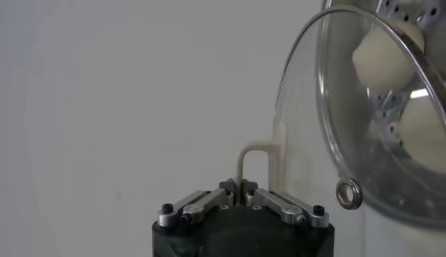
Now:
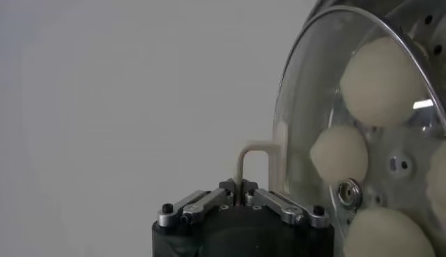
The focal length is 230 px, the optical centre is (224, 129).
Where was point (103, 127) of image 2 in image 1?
[127, 75]
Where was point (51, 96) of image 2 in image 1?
[75, 45]
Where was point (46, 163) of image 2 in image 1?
[74, 112]
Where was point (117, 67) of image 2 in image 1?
[138, 13]
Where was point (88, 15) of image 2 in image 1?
out of view
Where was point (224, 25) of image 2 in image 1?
out of view
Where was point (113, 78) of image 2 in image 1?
[135, 25]
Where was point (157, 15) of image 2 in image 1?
out of view
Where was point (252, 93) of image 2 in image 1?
[275, 37]
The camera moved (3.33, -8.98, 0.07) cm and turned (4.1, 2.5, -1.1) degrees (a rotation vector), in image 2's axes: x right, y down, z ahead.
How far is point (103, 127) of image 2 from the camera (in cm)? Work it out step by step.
Match in image 1: (127, 75)
Lens distortion: small
Corrected for the turn = (127, 75) rotated by (-4.1, -2.5, 1.1) degrees = (117, 89)
Shift in y = 89 - 127 = -38 px
Pixels from centre = 89 - 129 = -40 px
Depth = (focal length * move down - pixels from centre * move ahead) / shift = (230 * (-8.98) - (-40) * 0.07) / (-38) = (-2065.4 - (-2.8)) / (-38) = -2062.6 / (-38) = 54.3 cm
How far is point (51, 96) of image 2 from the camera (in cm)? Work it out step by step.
Match in image 1: (75, 45)
Lens distortion: small
Corrected for the turn = (75, 45) rotated by (-4.1, -2.5, 1.1) degrees = (66, 58)
Shift in y = 58 - 96 = -38 px
Pixels from centre = 58 - 129 = -71 px
Depth = (focal length * move down - pixels from centre * move ahead) / shift = (230 * (-8.98) - (-71) * 0.07) / (-38) = (-2065.4 - (-4.97)) / (-38) = -2060.43 / (-38) = 54.2 cm
